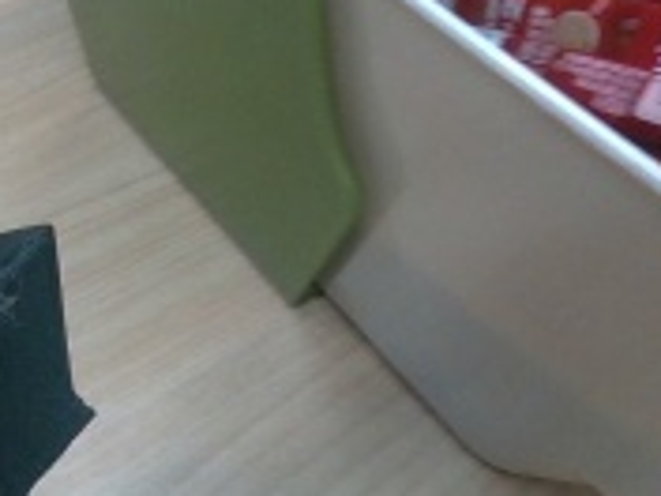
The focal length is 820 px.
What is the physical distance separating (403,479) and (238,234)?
3.18 inches

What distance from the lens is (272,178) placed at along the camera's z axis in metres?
0.182

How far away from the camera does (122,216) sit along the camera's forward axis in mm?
243

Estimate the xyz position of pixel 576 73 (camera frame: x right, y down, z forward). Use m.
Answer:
(0.059, -0.042, 0.193)

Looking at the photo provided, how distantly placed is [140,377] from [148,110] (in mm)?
80

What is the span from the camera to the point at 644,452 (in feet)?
0.423

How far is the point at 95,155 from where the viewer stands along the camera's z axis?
0.849ft

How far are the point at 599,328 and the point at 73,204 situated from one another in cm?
17.4

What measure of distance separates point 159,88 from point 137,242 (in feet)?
0.150

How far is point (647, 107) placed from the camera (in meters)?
0.178

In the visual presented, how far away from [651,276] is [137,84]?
0.583ft

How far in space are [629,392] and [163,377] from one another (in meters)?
0.123

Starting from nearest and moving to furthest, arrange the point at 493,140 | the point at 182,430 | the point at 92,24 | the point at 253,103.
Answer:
the point at 493,140
the point at 253,103
the point at 182,430
the point at 92,24

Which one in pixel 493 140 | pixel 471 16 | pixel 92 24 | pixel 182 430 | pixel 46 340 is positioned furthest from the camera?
pixel 92 24

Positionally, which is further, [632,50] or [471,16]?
[471,16]

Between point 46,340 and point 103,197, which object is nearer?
point 46,340

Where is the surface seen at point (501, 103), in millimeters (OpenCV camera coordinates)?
(23, -20, 110)

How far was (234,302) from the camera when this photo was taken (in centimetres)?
22.2

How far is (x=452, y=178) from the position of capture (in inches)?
5.13

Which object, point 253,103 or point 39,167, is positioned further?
point 39,167

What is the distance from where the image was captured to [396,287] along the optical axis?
173mm

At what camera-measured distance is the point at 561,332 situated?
0.130m

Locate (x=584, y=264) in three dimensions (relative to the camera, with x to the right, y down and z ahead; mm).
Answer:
(32, 2, 103)
